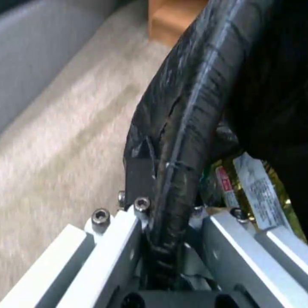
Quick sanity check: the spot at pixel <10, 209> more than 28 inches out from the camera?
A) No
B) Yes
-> A)
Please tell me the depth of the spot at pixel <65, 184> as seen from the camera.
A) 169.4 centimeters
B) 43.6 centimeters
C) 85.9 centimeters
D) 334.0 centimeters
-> B)
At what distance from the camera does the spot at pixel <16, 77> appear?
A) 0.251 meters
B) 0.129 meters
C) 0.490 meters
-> C)
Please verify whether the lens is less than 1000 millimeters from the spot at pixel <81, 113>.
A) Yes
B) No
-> A)
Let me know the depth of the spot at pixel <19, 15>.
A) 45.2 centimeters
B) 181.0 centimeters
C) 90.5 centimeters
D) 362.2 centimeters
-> A)
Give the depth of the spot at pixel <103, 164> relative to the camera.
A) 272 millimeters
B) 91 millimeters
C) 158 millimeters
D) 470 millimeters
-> D)
